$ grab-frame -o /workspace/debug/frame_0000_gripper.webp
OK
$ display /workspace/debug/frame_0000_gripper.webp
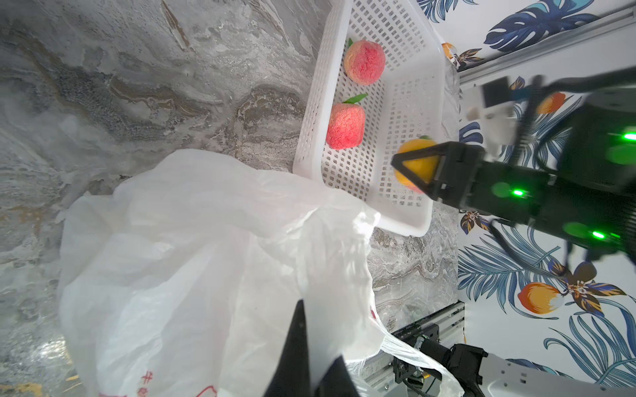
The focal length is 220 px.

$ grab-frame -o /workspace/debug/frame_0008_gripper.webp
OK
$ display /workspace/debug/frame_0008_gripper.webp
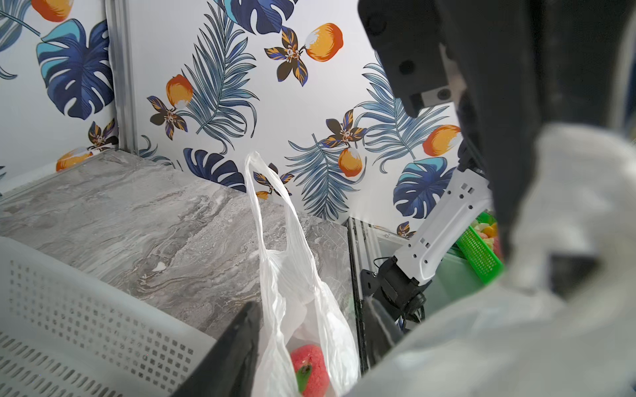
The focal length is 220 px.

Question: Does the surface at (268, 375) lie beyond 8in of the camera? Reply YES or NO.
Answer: NO

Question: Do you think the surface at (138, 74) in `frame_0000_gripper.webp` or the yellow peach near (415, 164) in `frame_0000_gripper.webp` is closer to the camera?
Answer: Should be the surface at (138, 74) in `frame_0000_gripper.webp`.

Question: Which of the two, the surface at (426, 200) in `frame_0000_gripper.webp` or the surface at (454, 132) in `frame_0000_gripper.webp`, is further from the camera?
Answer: Looks like the surface at (454, 132) in `frame_0000_gripper.webp`.

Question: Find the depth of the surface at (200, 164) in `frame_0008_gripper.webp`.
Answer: Approximately 29in.

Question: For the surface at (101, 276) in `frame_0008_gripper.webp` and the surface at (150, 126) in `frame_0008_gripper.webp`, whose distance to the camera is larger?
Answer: the surface at (150, 126) in `frame_0008_gripper.webp`

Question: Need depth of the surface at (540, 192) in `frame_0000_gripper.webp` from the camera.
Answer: The depth is 8in.

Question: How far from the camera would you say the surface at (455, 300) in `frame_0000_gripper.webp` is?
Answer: Roughly 27in.

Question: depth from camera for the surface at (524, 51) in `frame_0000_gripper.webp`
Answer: The surface at (524, 51) in `frame_0000_gripper.webp` sits about 27in away.

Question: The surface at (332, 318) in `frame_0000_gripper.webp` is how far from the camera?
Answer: Close to 3in.

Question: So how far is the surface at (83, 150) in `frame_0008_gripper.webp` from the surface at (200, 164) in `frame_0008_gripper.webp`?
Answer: About 11in, straight-line.

